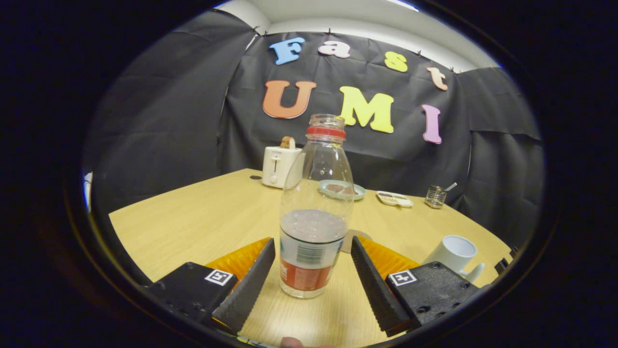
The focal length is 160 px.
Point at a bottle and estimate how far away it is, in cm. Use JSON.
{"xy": [318, 186], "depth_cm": 11.1}
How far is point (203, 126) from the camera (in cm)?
69.1
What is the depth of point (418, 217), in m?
0.463
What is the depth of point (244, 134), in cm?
83.2
